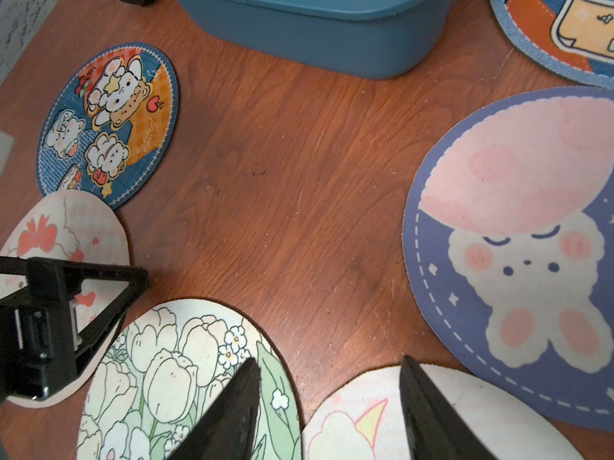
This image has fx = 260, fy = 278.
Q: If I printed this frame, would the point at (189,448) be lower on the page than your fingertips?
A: yes
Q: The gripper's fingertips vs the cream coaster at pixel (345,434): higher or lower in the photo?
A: higher
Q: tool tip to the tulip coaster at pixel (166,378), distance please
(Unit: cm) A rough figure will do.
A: 16 centimetres
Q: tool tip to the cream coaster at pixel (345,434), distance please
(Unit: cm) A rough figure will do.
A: 9 centimetres
